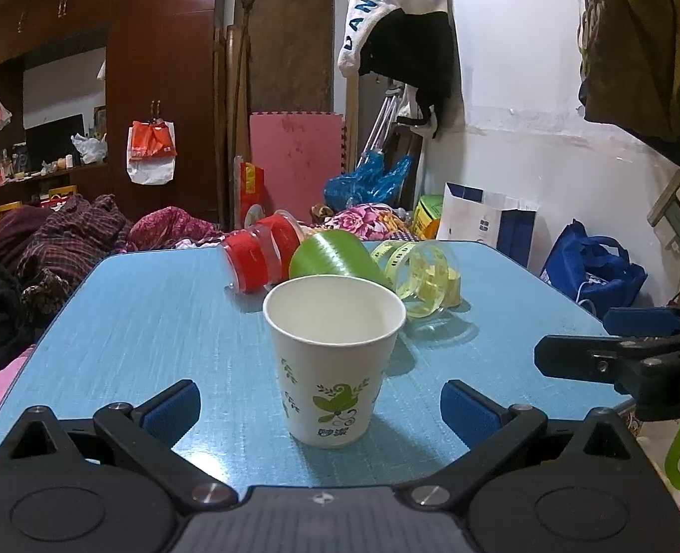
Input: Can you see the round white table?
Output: no
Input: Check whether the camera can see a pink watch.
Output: no
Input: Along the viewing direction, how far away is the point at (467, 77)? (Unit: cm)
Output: Seen from the camera, the point at (467, 77) lies at a depth of 121.9cm.
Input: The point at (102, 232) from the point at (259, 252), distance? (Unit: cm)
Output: The Euclidean distance from the point at (102, 232) to the point at (259, 252) measures 108.4cm.
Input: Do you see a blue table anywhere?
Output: yes
